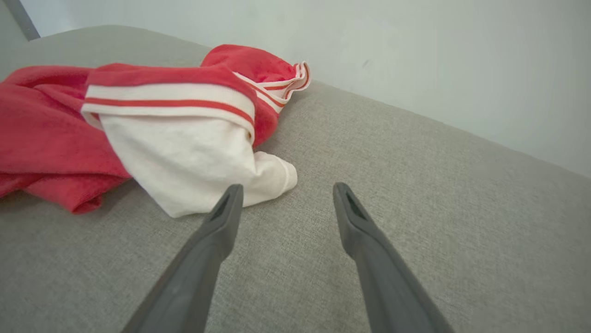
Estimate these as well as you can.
### Need to know if the surface at (x=54, y=76) is further from the camera than the surface at (x=164, y=26). Answer yes or no.
No

### What is the true 3D distance from the surface at (x=164, y=26) to the surface at (x=444, y=19)? I need it in centimeters. No need to be exact.
67

### Guess how far the surface at (x=336, y=97) is from the lens. I need it in centimeters. No need to be exact.
31

### Give me the range from the camera to the surface at (x=444, y=19). I need it in centimeters. No need to be exact.
35

